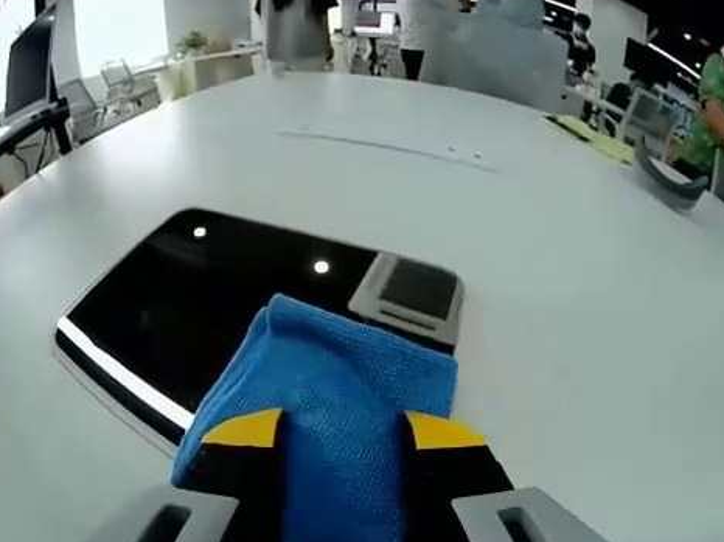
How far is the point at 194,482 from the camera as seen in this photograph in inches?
2.36

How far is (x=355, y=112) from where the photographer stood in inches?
19.56

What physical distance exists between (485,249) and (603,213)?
0.213 metres

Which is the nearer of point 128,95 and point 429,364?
point 429,364

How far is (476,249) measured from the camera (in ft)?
0.763

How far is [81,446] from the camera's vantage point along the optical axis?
0.321 feet

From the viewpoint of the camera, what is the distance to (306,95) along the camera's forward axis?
60.1 centimetres

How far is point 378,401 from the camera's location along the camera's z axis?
116 mm

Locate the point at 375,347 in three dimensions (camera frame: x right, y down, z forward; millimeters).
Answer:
(6, 30, 127)

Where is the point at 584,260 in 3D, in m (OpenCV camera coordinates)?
(0.193, -0.009, 0.234)

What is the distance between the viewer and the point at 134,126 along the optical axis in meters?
0.498

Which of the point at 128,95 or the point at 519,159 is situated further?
the point at 128,95

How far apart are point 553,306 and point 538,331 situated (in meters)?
0.030

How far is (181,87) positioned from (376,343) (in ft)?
13.539

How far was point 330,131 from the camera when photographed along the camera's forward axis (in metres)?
0.414

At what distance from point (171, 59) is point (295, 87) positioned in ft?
12.769

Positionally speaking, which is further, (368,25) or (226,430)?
(368,25)

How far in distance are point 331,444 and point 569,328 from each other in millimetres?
165

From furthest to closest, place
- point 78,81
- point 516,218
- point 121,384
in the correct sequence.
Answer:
1. point 78,81
2. point 516,218
3. point 121,384

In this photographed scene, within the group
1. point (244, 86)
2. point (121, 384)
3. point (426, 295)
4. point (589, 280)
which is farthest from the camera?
point (244, 86)

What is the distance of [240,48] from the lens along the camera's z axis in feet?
10.206

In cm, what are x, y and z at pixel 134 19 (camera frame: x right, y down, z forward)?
(-316.3, -370.3, 277.0)

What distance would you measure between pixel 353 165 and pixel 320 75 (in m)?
0.717
